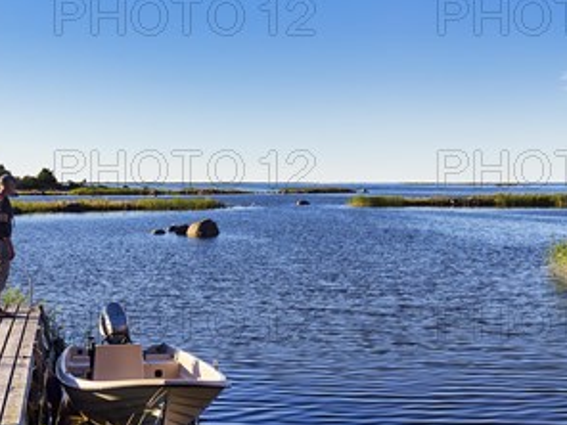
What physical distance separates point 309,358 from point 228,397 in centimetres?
373

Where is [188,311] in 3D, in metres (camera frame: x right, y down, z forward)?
(-2.77, 2.89, 25.13)

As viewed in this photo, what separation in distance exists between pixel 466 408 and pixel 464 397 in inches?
31.5

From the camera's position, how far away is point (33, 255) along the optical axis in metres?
41.8

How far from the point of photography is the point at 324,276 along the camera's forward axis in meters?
34.6

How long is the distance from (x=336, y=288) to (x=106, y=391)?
777 inches

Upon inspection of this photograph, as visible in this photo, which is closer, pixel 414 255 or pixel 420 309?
pixel 420 309

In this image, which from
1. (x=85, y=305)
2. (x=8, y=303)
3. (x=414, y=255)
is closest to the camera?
(x=8, y=303)

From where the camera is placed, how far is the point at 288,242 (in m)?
53.5

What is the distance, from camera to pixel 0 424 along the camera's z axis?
30.0ft

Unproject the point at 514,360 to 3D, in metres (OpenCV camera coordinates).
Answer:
(4.85, 3.14, 18.48)

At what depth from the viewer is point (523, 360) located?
18470 millimetres

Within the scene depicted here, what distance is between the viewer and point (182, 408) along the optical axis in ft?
37.8

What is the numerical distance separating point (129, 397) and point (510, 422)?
6051 mm

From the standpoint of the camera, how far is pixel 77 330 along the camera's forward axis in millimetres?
21413

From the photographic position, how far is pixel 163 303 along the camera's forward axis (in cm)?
2669

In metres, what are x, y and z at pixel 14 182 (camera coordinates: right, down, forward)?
(-4.85, -0.53, 15.37)

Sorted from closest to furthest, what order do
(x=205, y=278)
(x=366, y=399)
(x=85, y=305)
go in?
(x=366, y=399) → (x=85, y=305) → (x=205, y=278)

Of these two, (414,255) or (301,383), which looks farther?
(414,255)

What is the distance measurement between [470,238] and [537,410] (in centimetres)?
4120

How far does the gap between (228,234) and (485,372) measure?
43942 mm

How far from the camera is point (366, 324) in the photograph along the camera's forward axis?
23.2m

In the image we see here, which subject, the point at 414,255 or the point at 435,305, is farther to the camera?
the point at 414,255
